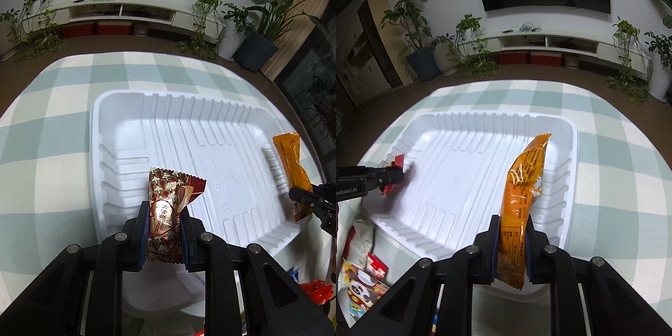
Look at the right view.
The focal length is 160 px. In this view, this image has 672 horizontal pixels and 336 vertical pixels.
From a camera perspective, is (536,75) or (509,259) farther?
(536,75)

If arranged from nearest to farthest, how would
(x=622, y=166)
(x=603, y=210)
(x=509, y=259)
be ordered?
(x=509, y=259) < (x=603, y=210) < (x=622, y=166)

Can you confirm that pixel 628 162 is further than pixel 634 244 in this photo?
Yes

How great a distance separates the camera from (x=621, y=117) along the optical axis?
0.678 feet

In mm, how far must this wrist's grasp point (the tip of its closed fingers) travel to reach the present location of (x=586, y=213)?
76

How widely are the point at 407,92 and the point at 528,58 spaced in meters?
1.773

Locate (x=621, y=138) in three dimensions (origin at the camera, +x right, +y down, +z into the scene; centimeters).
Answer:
(17.0, -4.7, 18.2)

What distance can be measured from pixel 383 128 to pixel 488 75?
53.48 inches

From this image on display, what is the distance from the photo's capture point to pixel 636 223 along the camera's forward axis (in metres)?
0.116

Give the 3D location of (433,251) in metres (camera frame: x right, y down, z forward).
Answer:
(-0.068, 0.078, 0.125)

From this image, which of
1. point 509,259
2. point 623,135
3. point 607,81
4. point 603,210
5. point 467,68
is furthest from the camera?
point 467,68

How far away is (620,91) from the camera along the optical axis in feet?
3.376

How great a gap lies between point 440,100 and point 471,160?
223 millimetres

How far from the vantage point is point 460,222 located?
0.159m

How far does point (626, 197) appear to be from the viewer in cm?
13.5

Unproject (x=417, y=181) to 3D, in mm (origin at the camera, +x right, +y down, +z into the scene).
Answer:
(-123, 18, 203)

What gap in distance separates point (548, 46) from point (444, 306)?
1782 millimetres

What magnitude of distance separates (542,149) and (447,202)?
123 millimetres

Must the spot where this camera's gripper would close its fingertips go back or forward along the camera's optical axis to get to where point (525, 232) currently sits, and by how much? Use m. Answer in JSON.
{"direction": "back", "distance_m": 0.032}

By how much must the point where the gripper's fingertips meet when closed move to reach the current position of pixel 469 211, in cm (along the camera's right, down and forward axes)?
(-4.4, 0.1, 3.8)

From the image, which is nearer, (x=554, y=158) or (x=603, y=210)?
(x=603, y=210)

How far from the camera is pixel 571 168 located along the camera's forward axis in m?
0.138

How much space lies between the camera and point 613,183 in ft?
0.487

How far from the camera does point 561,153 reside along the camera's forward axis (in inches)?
6.92

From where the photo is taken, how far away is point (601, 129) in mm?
196

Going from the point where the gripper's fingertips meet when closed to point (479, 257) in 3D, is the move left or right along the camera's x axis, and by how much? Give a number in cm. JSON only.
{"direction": "left", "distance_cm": 1.9}

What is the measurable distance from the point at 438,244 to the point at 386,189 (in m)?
0.106
